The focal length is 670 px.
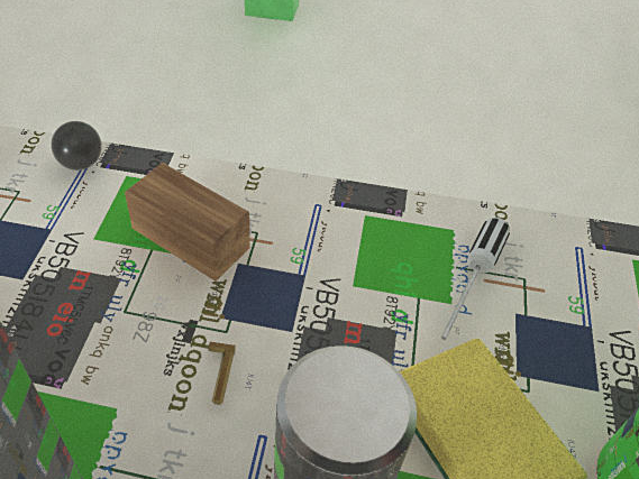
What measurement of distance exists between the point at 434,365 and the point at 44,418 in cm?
25.1

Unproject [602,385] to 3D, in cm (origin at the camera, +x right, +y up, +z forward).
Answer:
(19.1, -9.9, 47.5)

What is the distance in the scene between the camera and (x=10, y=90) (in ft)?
5.701

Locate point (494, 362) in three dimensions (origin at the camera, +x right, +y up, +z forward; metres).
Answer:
(0.114, -0.081, 0.452)

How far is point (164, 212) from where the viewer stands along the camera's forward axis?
49.2 centimetres

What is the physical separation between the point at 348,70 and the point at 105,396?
156.6 centimetres

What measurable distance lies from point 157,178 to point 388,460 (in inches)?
11.83

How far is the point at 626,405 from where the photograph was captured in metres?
0.466

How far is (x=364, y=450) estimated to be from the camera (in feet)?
0.993

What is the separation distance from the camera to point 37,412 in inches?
11.21

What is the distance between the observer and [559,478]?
40.4 cm

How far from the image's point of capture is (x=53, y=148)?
0.552 metres

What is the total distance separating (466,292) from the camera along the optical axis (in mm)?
503

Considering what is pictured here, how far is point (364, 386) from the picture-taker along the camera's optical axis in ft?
1.061

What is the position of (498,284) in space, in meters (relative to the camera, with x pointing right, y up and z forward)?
(0.135, -0.034, 0.526)

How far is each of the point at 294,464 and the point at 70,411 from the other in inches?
7.54
